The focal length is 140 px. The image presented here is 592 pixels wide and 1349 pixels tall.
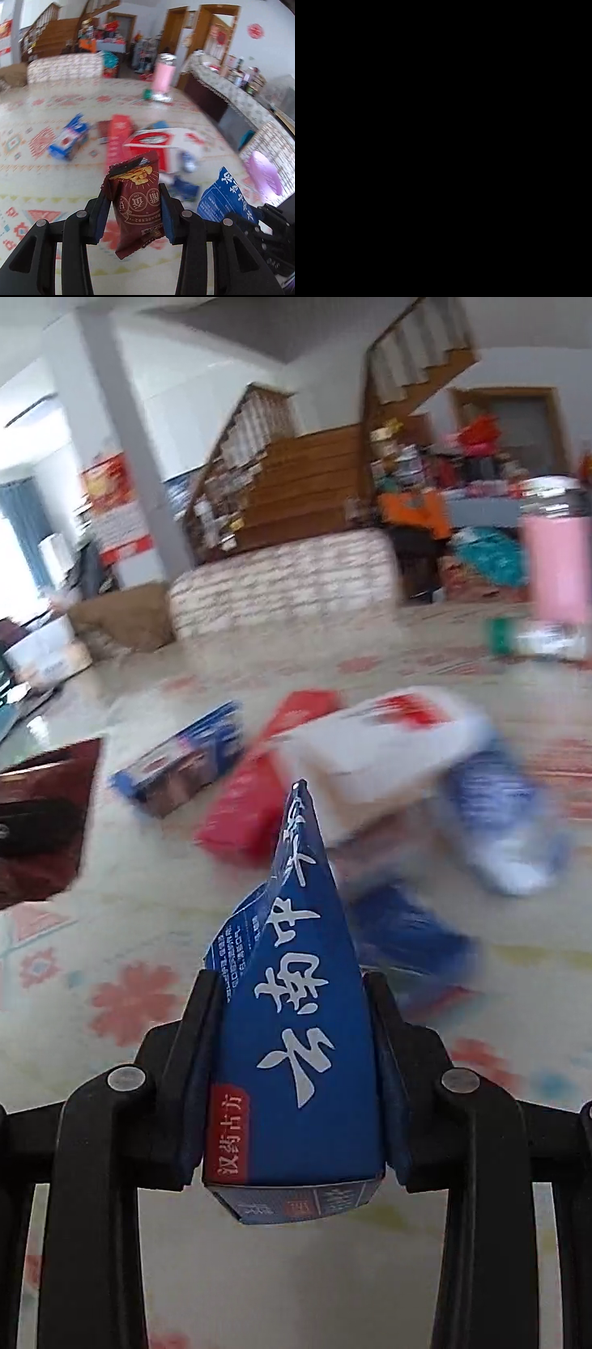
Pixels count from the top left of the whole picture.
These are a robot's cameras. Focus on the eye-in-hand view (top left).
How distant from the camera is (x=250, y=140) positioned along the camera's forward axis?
2.177 ft

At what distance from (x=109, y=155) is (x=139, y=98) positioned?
335mm

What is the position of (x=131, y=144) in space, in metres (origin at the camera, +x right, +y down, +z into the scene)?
(-0.027, -0.006, 0.238)

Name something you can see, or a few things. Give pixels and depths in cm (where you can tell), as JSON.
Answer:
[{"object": "patterned table", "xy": [22, 177], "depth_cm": 18.4}, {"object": "long red carton", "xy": [118, 138], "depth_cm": 26.5}, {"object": "pink bottle", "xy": [163, 75], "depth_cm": 49.2}, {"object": "pink bag", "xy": [265, 177]}, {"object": "red-and-white paper box", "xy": [153, 145], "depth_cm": 21.6}, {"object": "small green-capped bottle", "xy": [158, 96], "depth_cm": 49.5}]

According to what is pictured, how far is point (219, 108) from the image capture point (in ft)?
5.335

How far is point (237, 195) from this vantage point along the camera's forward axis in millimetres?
138

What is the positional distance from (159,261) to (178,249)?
0.038 metres

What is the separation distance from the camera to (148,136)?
9.31 inches

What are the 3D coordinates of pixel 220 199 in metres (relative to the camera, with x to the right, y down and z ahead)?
(0.096, 0.066, 0.154)

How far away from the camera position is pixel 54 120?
0.317 metres

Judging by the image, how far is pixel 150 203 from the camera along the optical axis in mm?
95

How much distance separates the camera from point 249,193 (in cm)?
29.8

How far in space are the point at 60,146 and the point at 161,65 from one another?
1.492ft

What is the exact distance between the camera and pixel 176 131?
0.233 meters

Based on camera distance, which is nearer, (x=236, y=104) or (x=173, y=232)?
(x=173, y=232)

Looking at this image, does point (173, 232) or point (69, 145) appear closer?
point (173, 232)

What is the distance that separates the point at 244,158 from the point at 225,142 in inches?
16.06

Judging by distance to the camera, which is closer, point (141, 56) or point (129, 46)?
point (141, 56)
